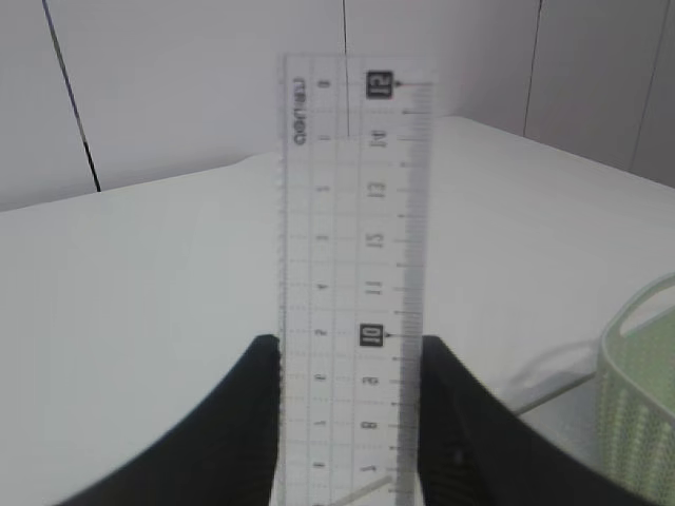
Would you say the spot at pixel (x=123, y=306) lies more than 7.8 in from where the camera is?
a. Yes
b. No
a.
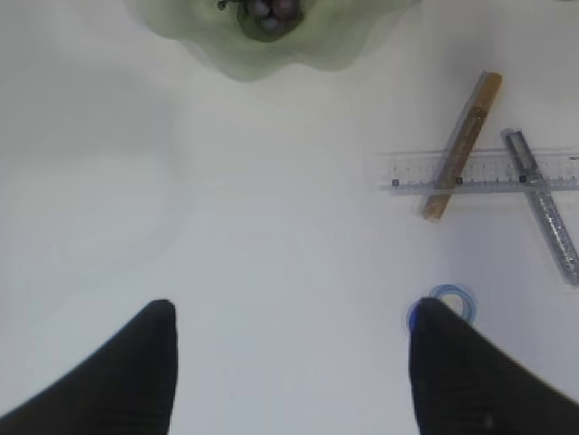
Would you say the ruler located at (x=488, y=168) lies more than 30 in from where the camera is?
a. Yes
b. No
b.
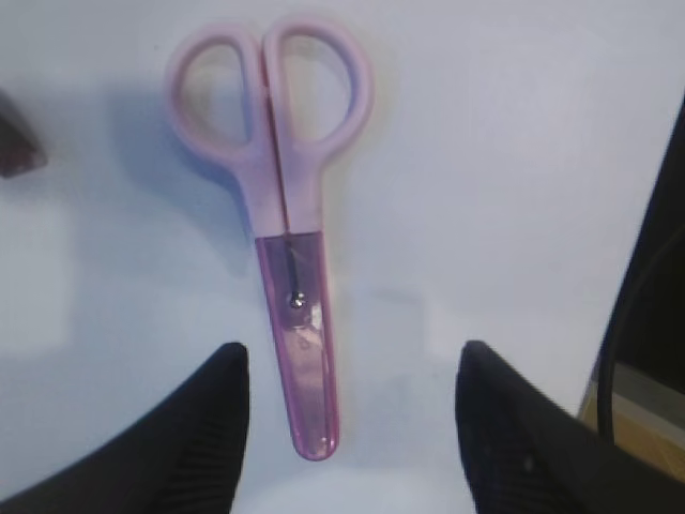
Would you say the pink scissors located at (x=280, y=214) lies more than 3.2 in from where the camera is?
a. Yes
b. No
a.
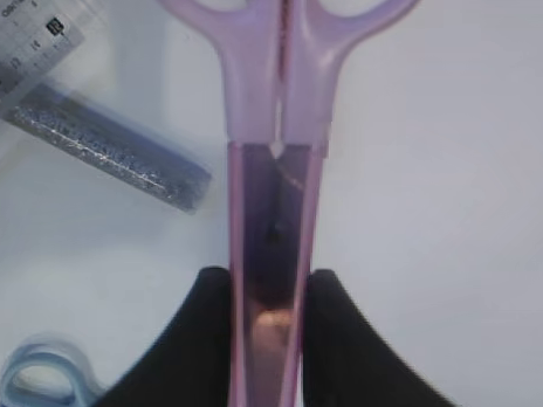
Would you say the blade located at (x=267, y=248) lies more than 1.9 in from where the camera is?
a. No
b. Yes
b.
